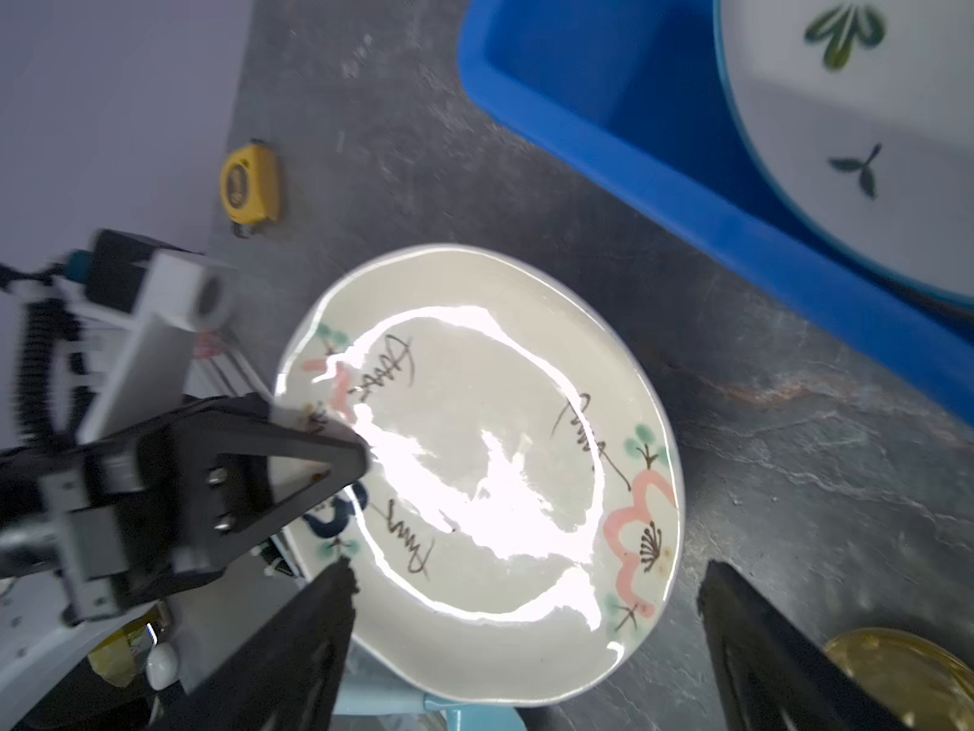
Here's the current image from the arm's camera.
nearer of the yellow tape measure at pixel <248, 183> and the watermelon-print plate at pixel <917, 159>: The watermelon-print plate
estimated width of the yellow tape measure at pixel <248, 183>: 6 centimeters
